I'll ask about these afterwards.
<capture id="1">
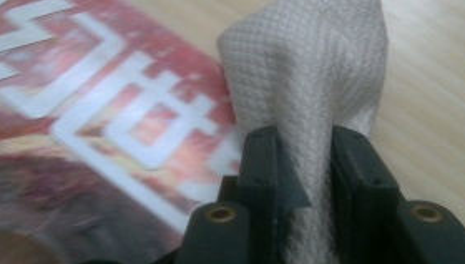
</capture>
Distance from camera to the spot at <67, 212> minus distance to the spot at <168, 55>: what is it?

-1.0 in.

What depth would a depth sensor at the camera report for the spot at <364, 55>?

3.6 in.

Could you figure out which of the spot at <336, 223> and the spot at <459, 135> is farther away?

The spot at <459, 135>.

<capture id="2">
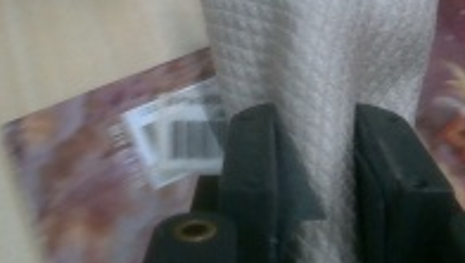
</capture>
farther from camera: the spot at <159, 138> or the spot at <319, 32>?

The spot at <159, 138>.

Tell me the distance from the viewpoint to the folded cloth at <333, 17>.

3.3 in.

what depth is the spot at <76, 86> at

5.1 in.

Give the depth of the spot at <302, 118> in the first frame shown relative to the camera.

3.2 in.

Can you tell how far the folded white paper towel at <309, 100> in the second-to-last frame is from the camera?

3.2 in.

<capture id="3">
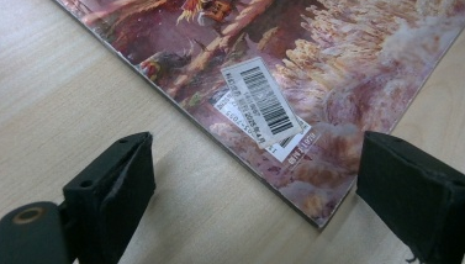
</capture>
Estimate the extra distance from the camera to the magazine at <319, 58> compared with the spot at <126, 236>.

2.0 in.

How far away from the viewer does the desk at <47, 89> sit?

4.7 in.

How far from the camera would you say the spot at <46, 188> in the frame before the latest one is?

4.4 in.

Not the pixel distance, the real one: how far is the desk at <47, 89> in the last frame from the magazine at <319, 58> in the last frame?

4.9 in.

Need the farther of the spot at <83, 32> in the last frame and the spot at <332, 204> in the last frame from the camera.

The spot at <83, 32> in the last frame.

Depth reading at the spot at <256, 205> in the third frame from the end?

2.6 in.

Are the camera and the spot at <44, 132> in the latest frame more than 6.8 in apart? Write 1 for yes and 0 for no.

0

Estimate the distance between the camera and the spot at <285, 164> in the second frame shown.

3.2 in.

